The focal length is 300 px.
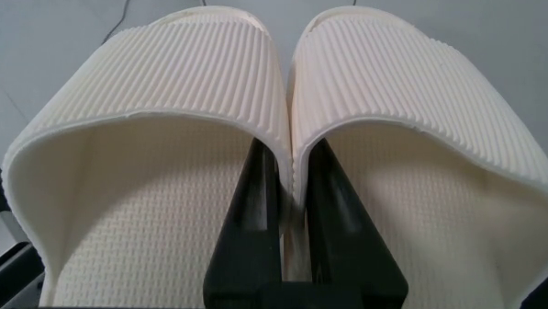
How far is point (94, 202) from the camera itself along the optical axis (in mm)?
126

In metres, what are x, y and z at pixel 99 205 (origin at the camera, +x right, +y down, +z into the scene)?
(-0.074, 0.022, 0.125)

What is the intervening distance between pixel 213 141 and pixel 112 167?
0.146 ft

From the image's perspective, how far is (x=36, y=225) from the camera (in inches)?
4.37

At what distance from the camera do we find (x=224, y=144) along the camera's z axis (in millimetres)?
134

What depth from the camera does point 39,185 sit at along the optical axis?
111mm

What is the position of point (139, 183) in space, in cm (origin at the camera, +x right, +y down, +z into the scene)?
(-5.8, 1.2, 12.6)

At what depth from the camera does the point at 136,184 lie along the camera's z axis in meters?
0.126

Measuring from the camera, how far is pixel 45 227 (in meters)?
0.115

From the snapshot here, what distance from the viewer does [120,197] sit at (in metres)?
0.124

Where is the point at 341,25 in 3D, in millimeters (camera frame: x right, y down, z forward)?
(34, -64, 149)

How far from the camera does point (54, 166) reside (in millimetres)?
113

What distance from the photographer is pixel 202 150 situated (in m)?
0.135
